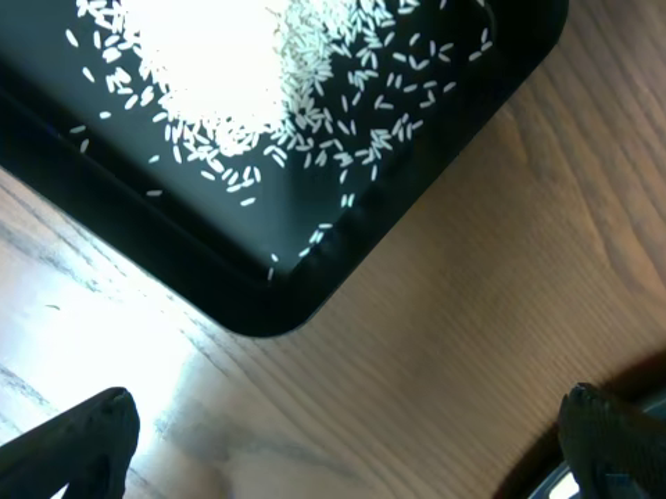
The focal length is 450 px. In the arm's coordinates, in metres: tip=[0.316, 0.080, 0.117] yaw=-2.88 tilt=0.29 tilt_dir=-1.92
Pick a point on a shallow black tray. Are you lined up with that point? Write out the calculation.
Shallow black tray: pixel (279, 305)
Going straight down, the gripper lands at: (307, 273)
Error right in the picture ~ -0.012 m
Error up in the picture ~ -0.013 m
Picture right, in the arm's axes = (cos(yaw), sin(yaw)) = (cos(-2.88), sin(-2.88)) = (-0.966, -0.259)
Picture up, in the arm's axes = (-sin(yaw), cos(yaw)) = (0.259, -0.966)
Move = error right * picture right + error up * picture up = -0.012 * (-0.966, -0.259) + (-0.013) * (0.259, -0.966) = (0.008, 0.016) m
Goal = tip + move = (0.316, 0.080) + (0.008, 0.016) = (0.324, 0.096) m
Length of the move = sqrt(0.008**2 + 0.016**2) = 0.018 m
Lined up (within 0.02 m)? 0.018 < 0.02, so yes
